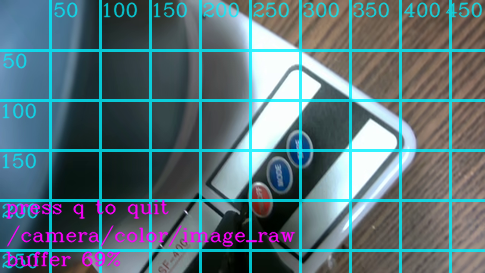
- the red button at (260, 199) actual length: 0.6 in
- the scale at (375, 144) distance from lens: 3.9 in
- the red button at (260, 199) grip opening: 0.4 in
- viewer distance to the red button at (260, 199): 4.3 in
